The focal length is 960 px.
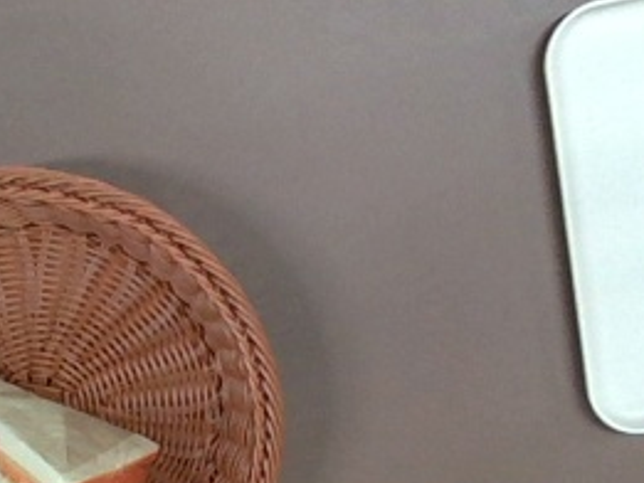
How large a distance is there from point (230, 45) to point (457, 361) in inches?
9.32

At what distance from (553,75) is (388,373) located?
7.99 inches

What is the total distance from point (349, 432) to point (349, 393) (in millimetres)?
26

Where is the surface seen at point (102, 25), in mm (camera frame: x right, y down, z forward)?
(-127, -123, 552)

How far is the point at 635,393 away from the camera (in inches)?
24.16

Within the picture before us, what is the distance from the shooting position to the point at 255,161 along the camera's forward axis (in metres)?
0.57

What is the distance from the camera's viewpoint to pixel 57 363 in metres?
0.56

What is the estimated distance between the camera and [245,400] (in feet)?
1.80

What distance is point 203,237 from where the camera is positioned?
22.69 inches

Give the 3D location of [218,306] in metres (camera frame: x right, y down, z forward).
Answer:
(-0.058, 0.037, 0.526)

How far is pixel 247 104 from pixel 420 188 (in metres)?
0.11

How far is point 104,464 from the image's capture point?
0.51 metres

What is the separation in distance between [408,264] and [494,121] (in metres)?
0.10

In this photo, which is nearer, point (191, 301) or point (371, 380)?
point (191, 301)

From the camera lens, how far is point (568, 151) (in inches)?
23.07

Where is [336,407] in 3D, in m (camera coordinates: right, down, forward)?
(0.009, 0.106, 0.601)

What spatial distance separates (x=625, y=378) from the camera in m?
0.61

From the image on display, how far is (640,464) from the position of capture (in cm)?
62.5

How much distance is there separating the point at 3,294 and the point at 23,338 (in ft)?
0.10
